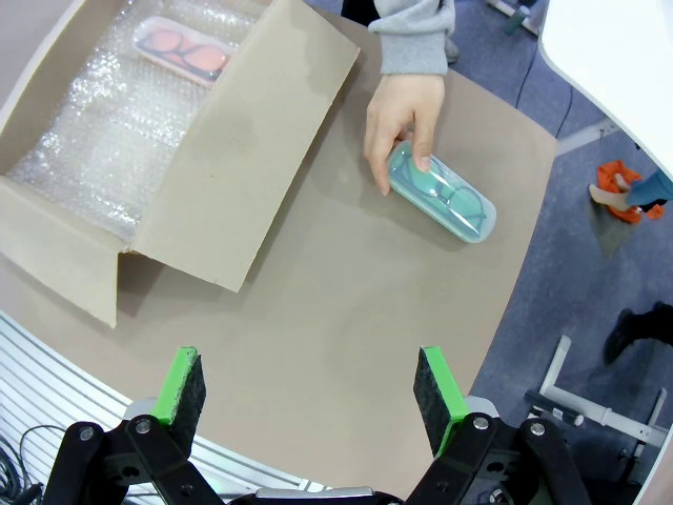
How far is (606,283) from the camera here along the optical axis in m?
1.527

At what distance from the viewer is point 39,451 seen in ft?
1.693

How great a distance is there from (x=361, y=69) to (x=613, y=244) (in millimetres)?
1728

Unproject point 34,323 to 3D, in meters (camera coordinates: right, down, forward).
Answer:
(-0.423, 0.089, 0.404)

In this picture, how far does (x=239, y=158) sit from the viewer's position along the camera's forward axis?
14.96 inches

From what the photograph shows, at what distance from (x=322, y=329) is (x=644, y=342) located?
2.070 m

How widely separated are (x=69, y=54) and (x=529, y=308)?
1.684 metres

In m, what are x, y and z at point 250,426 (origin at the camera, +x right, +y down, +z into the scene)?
(-0.109, 0.209, 0.439)

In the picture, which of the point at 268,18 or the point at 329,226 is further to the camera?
the point at 329,226

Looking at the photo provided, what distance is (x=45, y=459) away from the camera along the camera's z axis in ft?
1.698

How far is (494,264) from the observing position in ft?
1.589

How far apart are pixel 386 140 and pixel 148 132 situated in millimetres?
296

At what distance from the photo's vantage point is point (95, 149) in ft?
1.353

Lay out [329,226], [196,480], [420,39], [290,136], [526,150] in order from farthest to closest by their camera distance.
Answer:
[526,150] → [329,226] → [290,136] → [420,39] → [196,480]

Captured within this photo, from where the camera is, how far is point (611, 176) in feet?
4.978

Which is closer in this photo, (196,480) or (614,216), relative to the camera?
(196,480)

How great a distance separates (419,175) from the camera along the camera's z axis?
1.450ft

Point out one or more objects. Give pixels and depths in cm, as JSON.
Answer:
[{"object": "pink case", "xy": [181, 47], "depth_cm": 41.3}]
